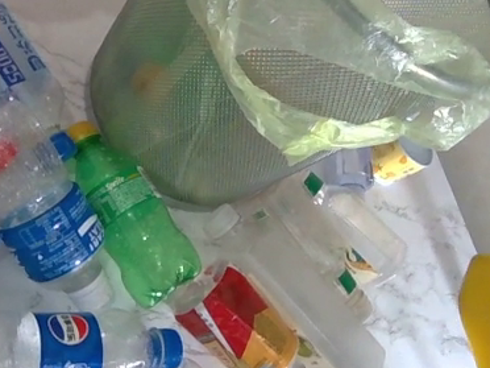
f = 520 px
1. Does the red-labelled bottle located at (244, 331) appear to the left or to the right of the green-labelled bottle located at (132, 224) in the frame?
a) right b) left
a
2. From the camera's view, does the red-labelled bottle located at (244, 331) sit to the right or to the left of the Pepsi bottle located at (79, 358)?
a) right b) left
a
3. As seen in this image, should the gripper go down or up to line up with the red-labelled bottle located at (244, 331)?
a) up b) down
b
